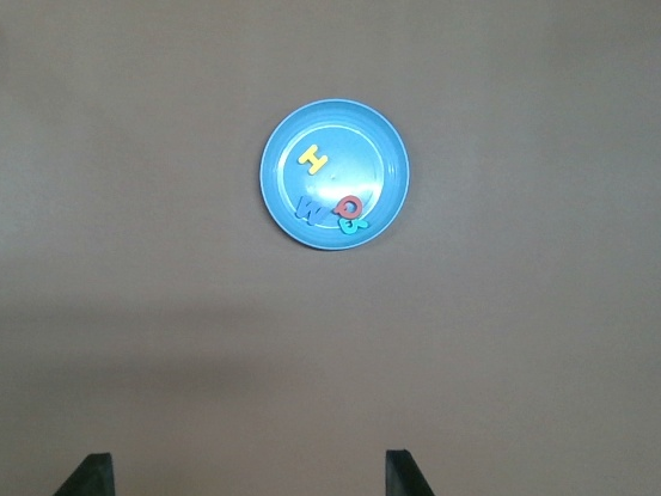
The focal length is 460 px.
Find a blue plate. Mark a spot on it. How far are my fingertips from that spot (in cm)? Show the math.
Where the fingertips would meet: at (250, 457), depth ≈ 16.4 cm
Blue plate: at (335, 160), depth ≈ 62.9 cm
Ahead = object depth − fingertip depth = 62.9 − 16.4 = 46.5 cm
Right of the fingertips ≈ 8.4 cm
Down from the fingertips ≈ -23.4 cm
Straight-line distance = √(ahead² + right² + down²) = √(46.5² + 8.4² + (-23.4)²) = 52.7 cm
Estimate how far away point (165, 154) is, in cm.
63.8
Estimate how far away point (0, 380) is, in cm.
67.4
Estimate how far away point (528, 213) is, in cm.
63.4
